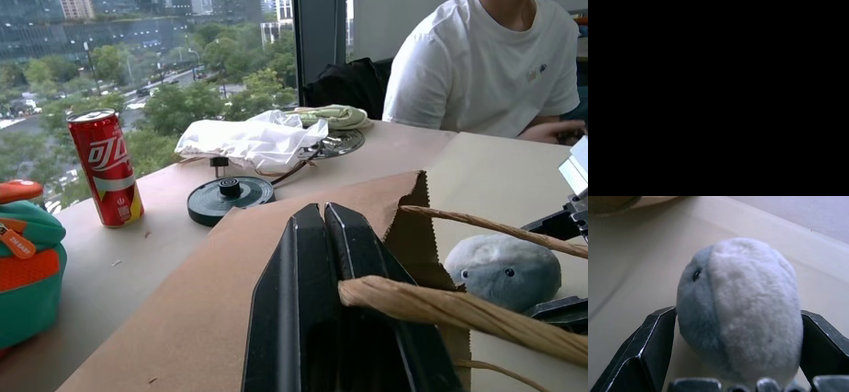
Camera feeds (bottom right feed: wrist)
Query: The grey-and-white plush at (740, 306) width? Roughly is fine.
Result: 6 centimetres.
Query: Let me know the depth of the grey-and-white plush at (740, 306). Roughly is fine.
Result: 6 centimetres.
